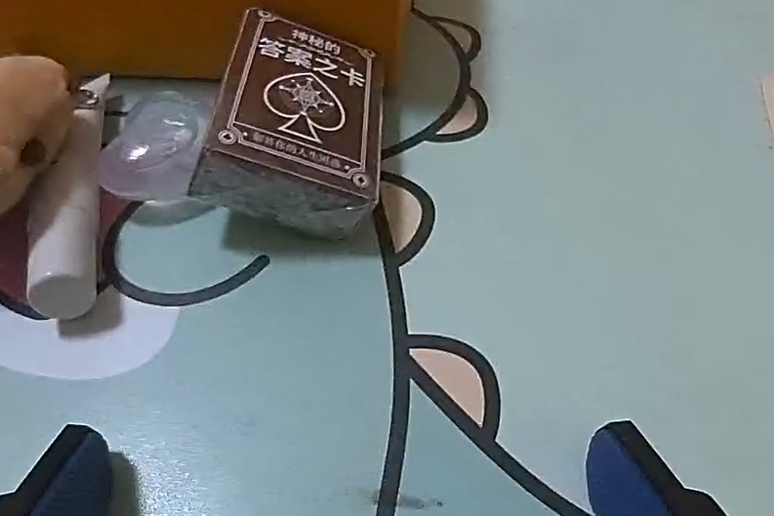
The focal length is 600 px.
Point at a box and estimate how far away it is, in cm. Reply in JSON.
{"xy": [291, 150], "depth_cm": 13.0}
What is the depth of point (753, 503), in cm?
10.5
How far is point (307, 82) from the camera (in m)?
0.143
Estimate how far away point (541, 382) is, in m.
0.125
